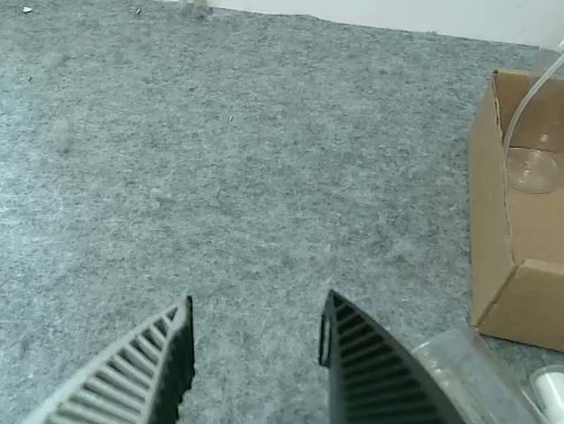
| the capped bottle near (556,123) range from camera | 32.6 centimetres |
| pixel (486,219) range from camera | 28.8 centimetres |
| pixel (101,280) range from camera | 27.0 centimetres |
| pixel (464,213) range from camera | 32.6 centimetres |
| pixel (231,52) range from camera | 43.0 centimetres |
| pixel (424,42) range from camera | 45.6 centimetres |
